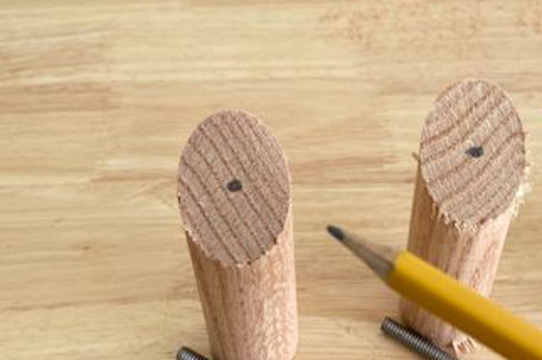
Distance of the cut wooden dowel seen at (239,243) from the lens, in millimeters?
About 274 mm.
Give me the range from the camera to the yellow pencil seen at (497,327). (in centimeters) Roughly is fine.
About 22 cm.
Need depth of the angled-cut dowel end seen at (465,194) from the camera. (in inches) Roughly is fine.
About 11 in.
